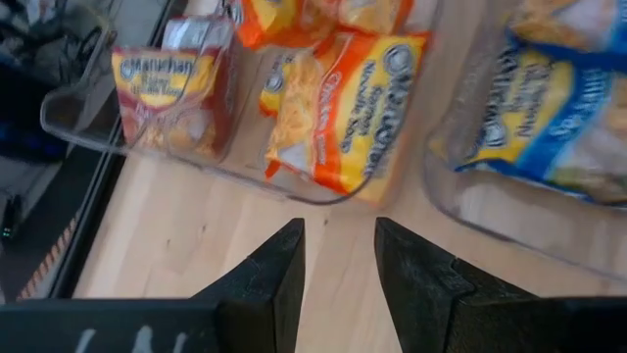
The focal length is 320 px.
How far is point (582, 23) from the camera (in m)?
0.174
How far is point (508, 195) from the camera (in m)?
0.224
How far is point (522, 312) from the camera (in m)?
0.043
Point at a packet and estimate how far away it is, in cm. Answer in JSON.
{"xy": [552, 140], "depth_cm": 19.1}
